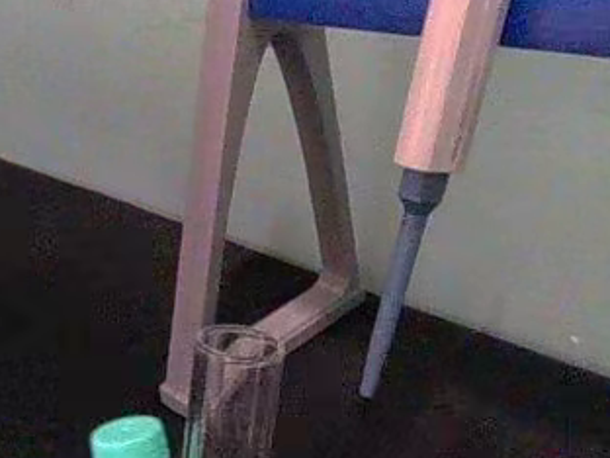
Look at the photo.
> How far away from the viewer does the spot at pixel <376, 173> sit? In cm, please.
About 50.4 cm.
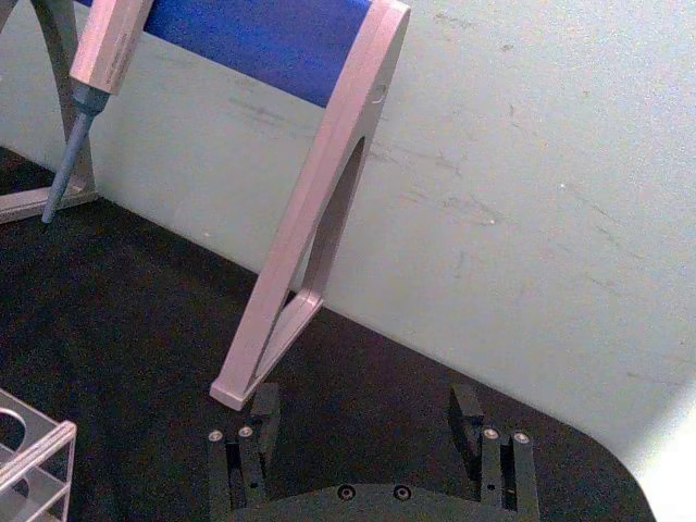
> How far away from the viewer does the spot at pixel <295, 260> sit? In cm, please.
About 27.2 cm.
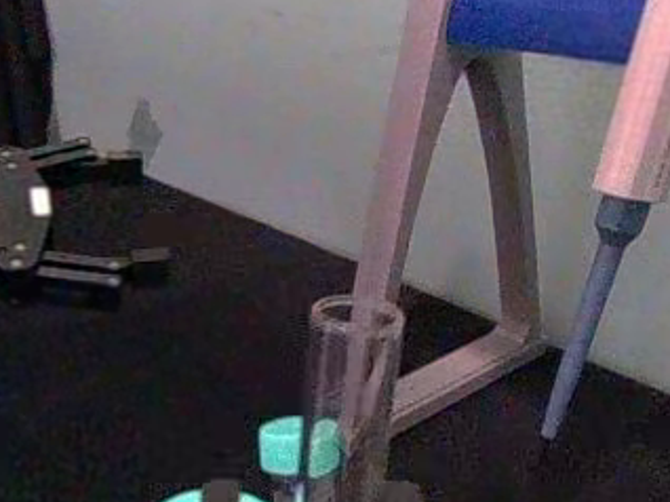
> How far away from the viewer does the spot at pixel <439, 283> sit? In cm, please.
About 60.3 cm.
